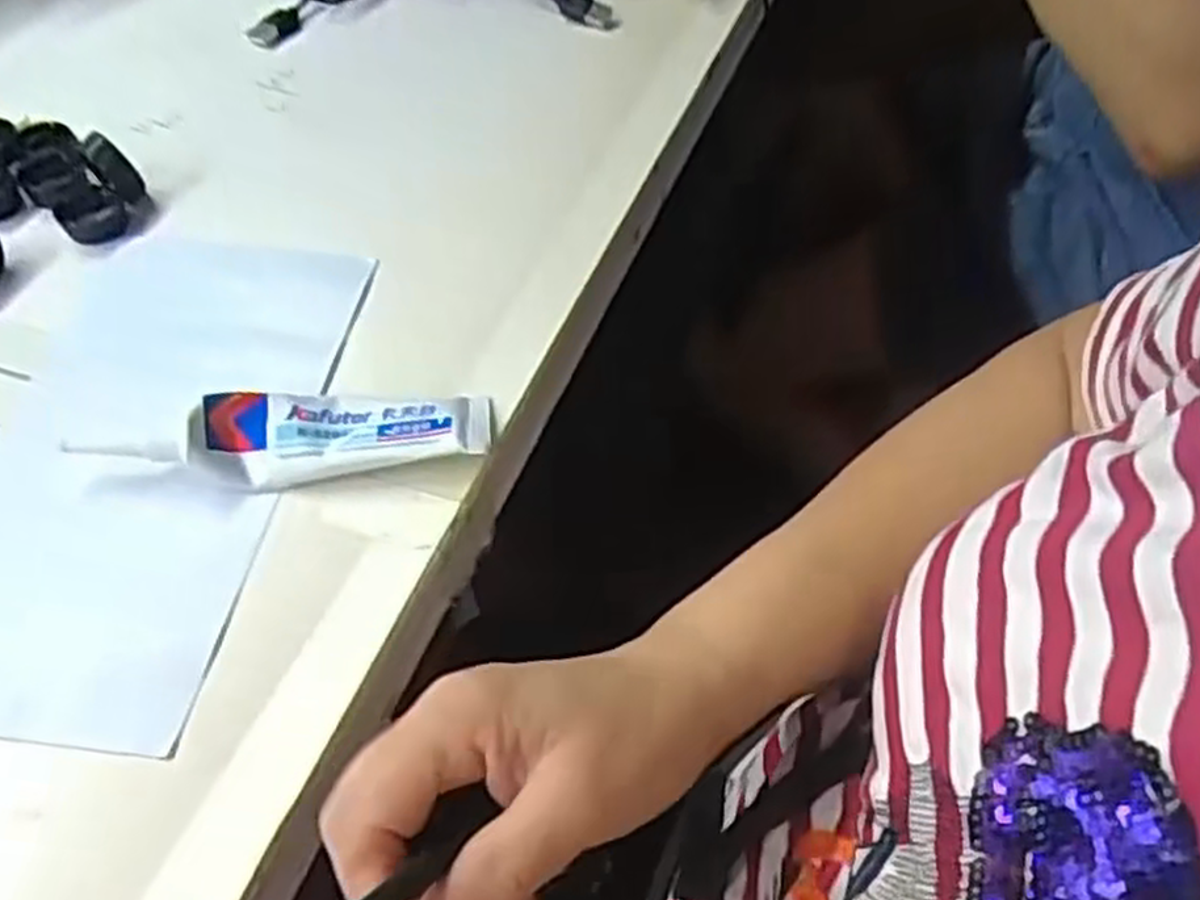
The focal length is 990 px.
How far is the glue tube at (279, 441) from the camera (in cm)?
36.8
